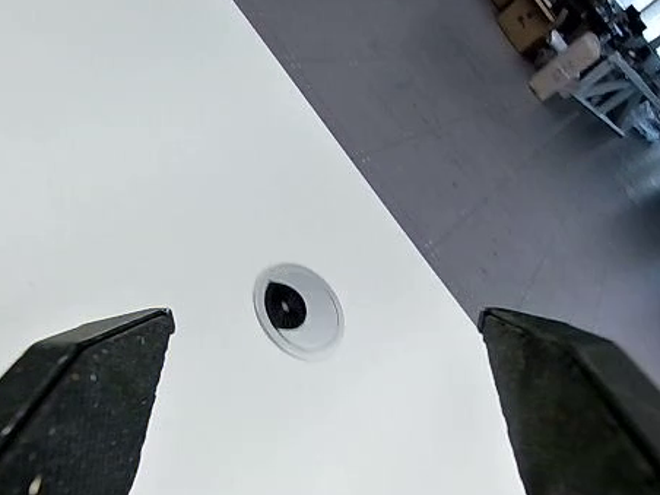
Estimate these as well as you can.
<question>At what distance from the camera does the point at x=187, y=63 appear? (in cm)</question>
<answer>28.3</answer>
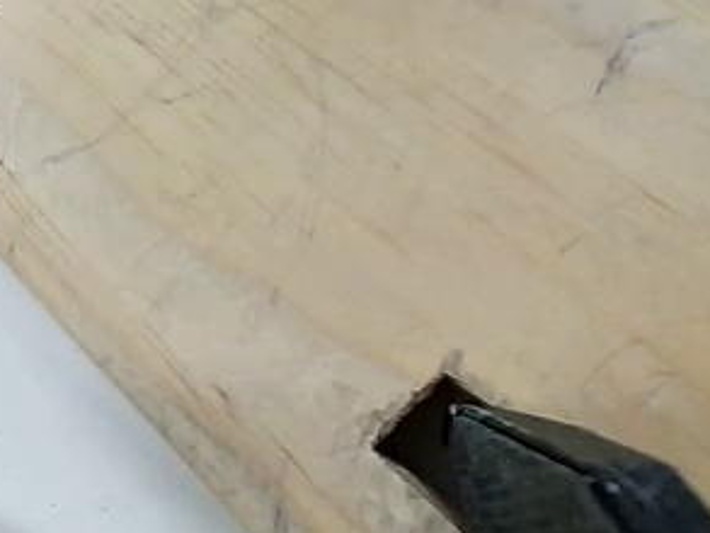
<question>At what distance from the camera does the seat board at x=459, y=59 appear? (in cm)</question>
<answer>11.7</answer>
